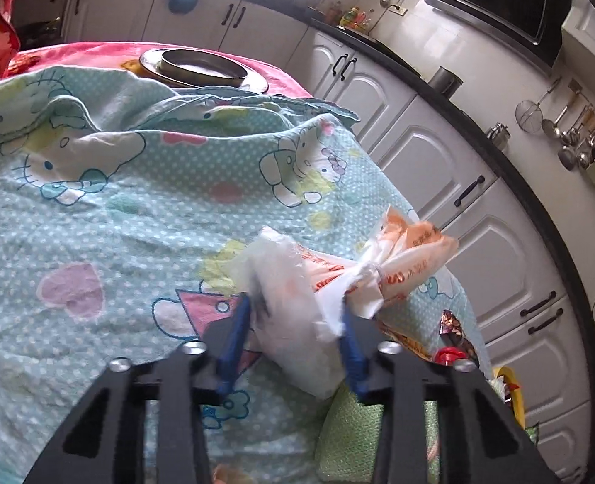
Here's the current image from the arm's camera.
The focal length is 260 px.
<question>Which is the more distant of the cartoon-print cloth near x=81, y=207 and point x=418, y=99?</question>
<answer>point x=418, y=99</answer>
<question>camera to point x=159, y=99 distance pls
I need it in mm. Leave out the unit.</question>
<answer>174</answer>
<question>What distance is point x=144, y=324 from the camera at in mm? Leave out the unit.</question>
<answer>101</answer>
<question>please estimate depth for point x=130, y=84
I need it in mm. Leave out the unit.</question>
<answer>151</answer>
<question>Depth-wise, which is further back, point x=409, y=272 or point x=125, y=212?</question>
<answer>point x=409, y=272</answer>
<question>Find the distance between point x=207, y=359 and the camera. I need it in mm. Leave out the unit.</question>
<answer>74</answer>
